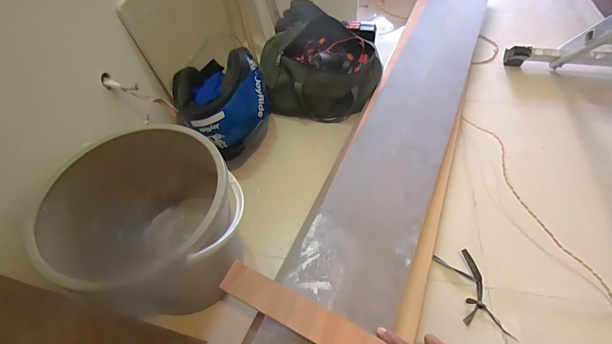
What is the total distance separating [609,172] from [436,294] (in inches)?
24.02

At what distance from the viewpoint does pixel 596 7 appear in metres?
1.31

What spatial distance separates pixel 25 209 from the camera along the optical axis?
1.603ft

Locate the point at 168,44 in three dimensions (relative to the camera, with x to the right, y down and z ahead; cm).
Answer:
(-36.3, -33.7, 82.3)

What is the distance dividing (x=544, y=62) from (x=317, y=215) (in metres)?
0.97

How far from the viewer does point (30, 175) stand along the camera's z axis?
0.54 metres

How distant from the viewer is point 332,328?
53.0cm

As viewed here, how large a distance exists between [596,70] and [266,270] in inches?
47.22

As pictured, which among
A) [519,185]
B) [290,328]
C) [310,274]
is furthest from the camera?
[519,185]

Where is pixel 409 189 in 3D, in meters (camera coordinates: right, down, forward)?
(0.234, 0.039, 0.701)

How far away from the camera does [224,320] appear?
662mm

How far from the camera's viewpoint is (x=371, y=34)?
1.02 meters

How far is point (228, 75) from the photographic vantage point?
75.0 cm

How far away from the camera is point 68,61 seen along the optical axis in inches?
27.54

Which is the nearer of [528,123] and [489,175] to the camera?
[489,175]

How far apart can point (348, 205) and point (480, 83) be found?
0.71m

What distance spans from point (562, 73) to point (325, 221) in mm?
987

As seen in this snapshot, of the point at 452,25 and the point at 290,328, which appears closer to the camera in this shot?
the point at 290,328

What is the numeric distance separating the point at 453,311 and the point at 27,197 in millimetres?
804

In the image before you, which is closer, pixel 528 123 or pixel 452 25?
pixel 528 123

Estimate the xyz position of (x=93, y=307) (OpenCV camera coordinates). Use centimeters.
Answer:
(-29.3, 18.6, 42.9)

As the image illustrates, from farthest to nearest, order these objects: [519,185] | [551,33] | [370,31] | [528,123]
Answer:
[551,33]
[370,31]
[528,123]
[519,185]

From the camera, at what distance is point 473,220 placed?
2.466 feet
